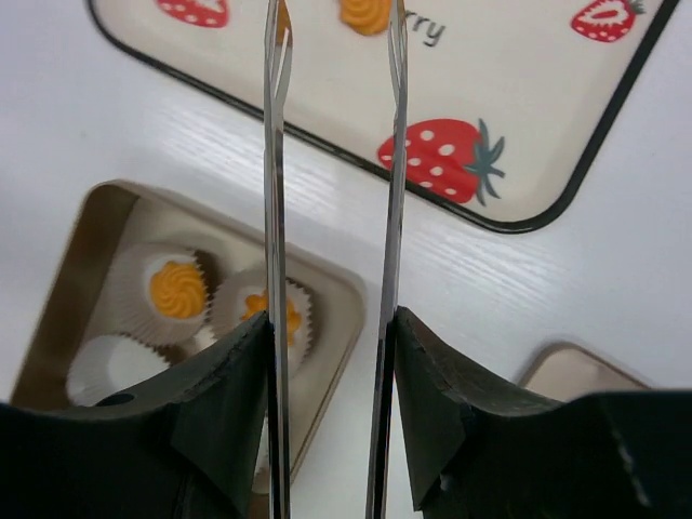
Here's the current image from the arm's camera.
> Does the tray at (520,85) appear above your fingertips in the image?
Yes.
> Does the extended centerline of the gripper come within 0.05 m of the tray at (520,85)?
no
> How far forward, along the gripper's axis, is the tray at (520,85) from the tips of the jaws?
About 0.190 m.
